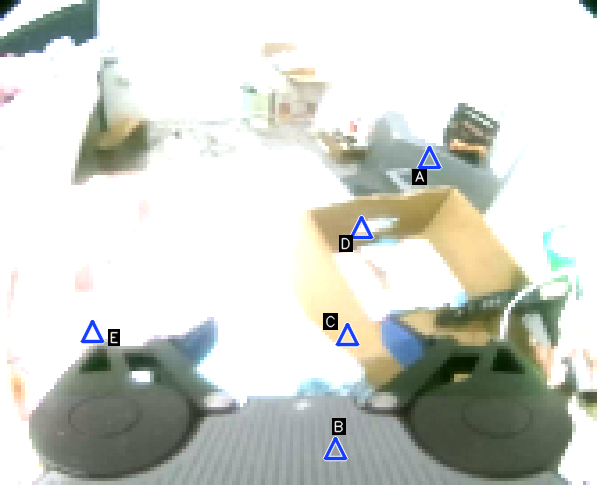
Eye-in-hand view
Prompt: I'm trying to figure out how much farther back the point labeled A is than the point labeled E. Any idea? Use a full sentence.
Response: Subtracting the depth of the point labeled E from that of the point labeled A gives 67.6 centimeters.

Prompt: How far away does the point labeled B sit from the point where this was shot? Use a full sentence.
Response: The depth of the point labeled B is 4.5 centimeters.

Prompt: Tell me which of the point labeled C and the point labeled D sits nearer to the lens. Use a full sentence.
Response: Of the point labeled C and the point labeled D, the lower depth value goes to the point labeled C.

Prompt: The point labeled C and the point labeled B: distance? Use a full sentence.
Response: The actual distance between the point labeled C and the point labeled B is close to 19.1 centimeters.

